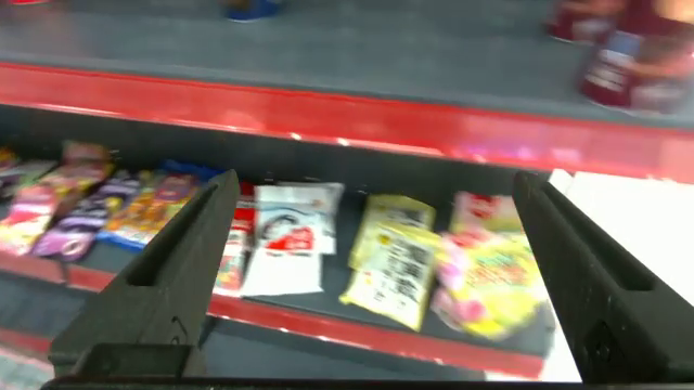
The image puts the yellow packet at (388,287) at a depth of 60.6 cm.
Side to side, the width of the yellow packet at (388,287) is about 12.7 cm.
